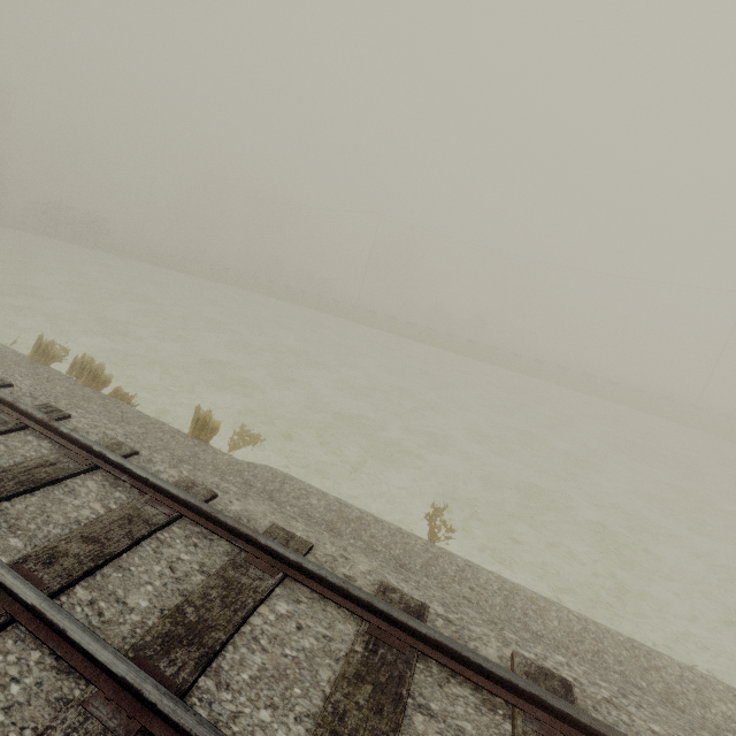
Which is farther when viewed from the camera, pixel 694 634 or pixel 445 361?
pixel 445 361

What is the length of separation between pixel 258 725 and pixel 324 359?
653 inches

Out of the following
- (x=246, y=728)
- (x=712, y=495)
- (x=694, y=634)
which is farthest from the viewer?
(x=712, y=495)

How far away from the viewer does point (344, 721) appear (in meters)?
2.64

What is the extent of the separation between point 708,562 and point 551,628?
7.75 meters

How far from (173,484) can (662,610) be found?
8732 mm

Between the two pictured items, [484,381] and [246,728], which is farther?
[484,381]

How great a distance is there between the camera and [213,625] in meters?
3.06

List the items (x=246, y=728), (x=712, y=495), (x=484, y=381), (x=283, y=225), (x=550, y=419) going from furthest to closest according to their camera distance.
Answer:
(x=283, y=225), (x=484, y=381), (x=550, y=419), (x=712, y=495), (x=246, y=728)

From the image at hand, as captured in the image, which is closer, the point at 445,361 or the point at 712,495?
the point at 712,495

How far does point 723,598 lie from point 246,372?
1421 centimetres

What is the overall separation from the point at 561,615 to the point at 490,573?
35.1 inches

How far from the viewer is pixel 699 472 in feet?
51.8

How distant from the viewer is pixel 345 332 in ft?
93.0

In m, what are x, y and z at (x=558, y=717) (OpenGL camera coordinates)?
(1.56, -2.86, -3.02)

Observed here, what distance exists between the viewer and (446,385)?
65.1 ft

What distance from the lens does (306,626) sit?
3336 mm

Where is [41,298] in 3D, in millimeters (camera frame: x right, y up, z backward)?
(-14327, 3057, -16172)

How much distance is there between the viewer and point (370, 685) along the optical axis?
2.93 meters

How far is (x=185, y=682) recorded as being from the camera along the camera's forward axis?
2621 millimetres

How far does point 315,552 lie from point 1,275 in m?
23.0
